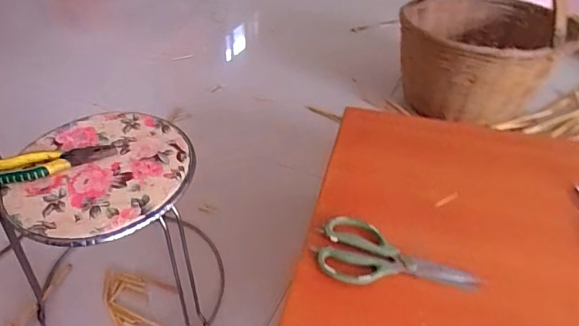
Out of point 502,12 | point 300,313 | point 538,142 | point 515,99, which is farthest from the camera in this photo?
point 502,12

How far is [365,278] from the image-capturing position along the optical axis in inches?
23.62

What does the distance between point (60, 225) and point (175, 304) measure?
12.85 inches

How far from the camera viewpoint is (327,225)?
0.66 m

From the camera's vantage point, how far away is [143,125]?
0.72 m

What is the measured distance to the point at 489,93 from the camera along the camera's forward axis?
1.17 m

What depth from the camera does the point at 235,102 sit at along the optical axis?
1.47 meters

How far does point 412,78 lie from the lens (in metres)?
1.30

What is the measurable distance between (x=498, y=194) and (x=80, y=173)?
644mm

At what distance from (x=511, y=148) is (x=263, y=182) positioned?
0.49m

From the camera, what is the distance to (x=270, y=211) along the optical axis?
0.96 metres

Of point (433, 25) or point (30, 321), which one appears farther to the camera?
point (433, 25)

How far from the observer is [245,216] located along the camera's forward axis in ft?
3.20

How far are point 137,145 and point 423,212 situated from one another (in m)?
0.45

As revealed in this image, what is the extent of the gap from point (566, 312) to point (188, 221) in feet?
2.24

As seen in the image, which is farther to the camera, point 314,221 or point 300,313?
point 314,221

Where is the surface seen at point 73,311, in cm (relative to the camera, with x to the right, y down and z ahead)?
(-44.1, 30.2, 85.8)

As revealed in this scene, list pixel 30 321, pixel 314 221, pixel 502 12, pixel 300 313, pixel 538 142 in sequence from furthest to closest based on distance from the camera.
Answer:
pixel 502 12
pixel 538 142
pixel 30 321
pixel 314 221
pixel 300 313

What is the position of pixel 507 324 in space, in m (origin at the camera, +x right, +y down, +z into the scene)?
(0.251, 0.189, 0.573)

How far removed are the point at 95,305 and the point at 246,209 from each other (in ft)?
1.22

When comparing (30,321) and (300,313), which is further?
(30,321)

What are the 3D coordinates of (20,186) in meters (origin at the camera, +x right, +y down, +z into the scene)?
(-0.389, 0.034, 0.595)

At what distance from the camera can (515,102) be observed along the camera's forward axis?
1199 mm
